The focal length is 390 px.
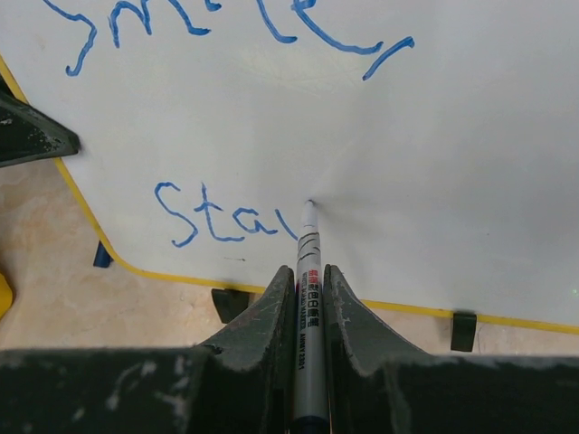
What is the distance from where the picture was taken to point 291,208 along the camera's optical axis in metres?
0.221

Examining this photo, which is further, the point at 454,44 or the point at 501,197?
the point at 501,197

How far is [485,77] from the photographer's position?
146 millimetres

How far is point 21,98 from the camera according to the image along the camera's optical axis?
23.4 cm

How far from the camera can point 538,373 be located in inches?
1.21

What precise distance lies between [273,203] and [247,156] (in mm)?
31

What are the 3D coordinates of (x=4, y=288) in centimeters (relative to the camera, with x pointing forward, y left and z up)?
(35.4, 24.3, -6.2)

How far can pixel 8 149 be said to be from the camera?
0.246m

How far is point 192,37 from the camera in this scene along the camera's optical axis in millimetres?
177

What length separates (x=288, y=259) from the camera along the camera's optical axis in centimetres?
24.9

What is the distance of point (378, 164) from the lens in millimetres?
185

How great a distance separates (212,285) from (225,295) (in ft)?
0.066

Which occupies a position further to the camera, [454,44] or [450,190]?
[450,190]

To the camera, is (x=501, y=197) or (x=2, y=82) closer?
(x=501, y=197)

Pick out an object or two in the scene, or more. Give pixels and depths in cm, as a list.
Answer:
- white marker (308, 271): 13.1 cm
- board (500, 163): 16.4 cm

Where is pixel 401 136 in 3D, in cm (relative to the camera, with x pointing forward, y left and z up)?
(17.3, -5.1, 3.6)

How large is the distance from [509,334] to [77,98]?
0.967ft

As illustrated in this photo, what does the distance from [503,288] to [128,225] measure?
241 millimetres
